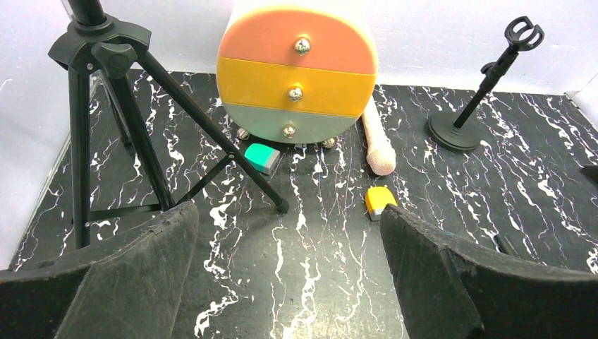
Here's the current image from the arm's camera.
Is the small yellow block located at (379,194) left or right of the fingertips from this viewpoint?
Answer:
right
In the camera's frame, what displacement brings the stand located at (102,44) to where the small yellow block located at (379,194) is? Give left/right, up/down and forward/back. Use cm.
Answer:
right by 26.9 cm, down by 12.3 cm, forward by 28.8 cm
